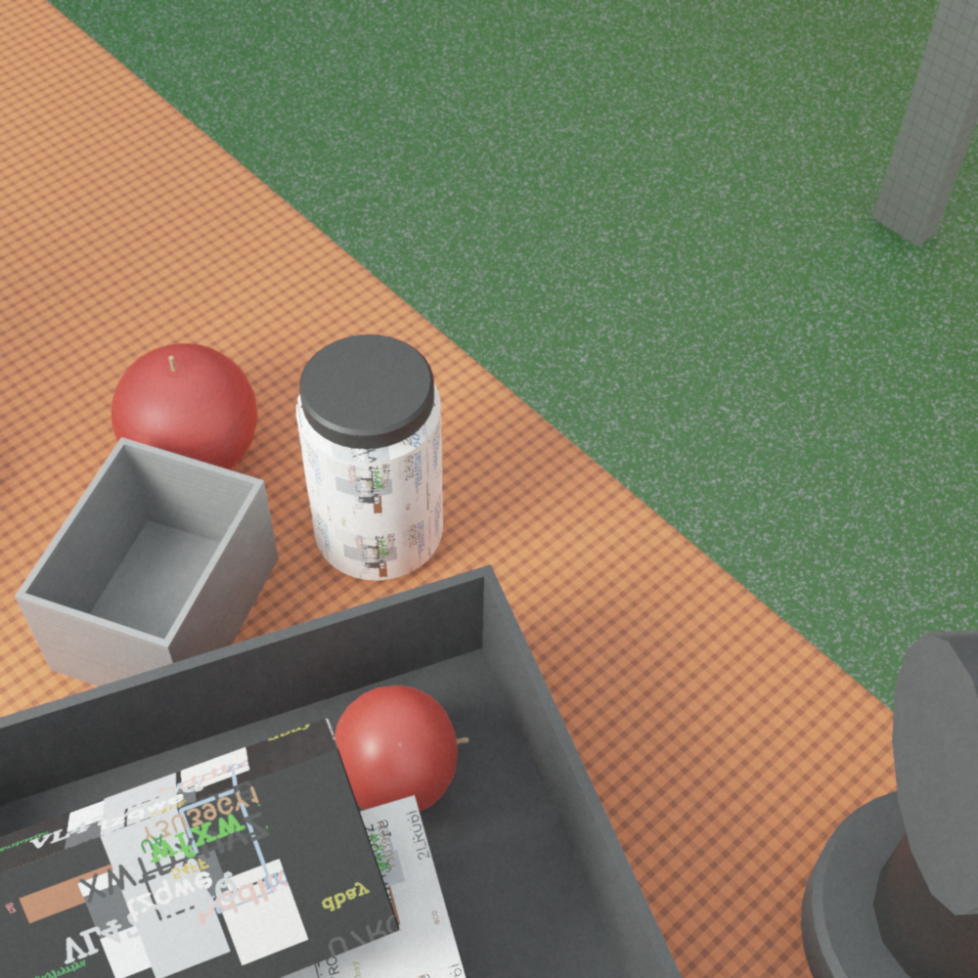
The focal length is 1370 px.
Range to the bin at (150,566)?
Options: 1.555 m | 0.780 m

0.780 m

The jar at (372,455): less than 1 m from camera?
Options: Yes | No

Yes

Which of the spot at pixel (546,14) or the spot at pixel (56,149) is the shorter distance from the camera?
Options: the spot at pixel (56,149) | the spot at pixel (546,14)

the spot at pixel (56,149)

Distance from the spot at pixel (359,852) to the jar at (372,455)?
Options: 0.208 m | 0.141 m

0.208 m

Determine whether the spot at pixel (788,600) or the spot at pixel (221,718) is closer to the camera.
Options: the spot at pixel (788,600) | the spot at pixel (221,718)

the spot at pixel (221,718)

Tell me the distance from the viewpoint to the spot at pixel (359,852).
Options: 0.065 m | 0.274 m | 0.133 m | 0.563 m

0.563 m

